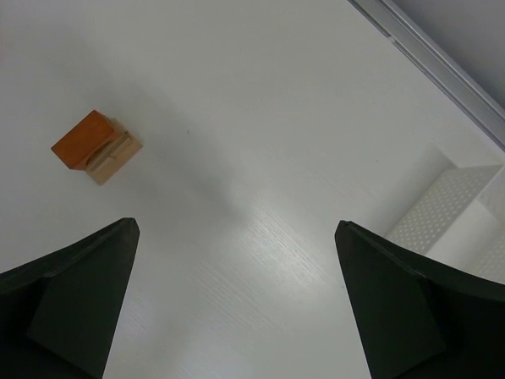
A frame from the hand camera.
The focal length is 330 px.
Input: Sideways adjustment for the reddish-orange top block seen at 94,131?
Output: 14.4cm to the left
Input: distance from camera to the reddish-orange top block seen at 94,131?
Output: roughly 33.6cm
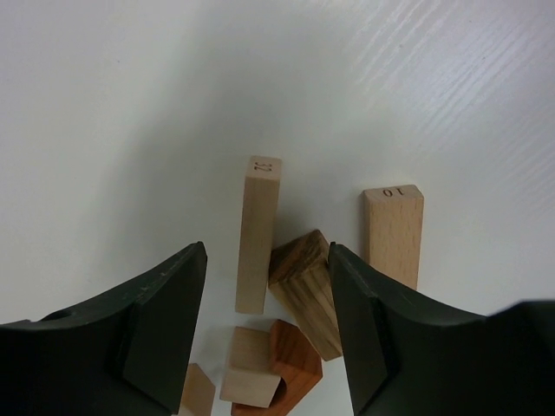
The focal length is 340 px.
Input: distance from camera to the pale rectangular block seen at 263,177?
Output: roughly 13.8cm
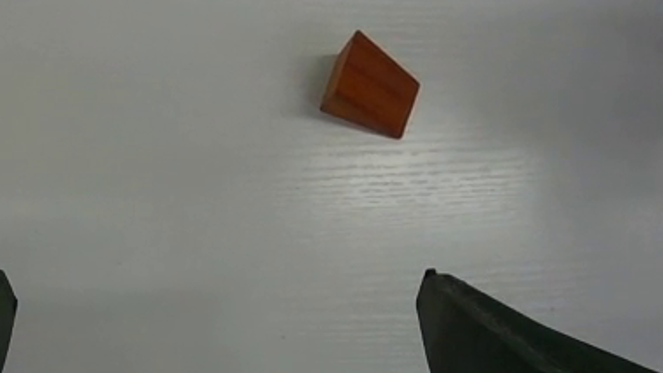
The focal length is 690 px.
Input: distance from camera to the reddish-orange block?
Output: roughly 30.1cm
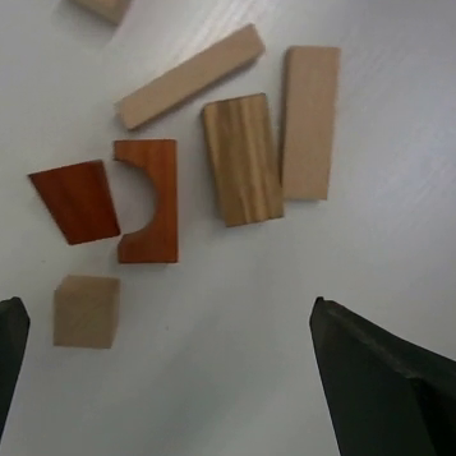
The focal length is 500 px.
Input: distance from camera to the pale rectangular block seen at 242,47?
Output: roughly 23.8cm
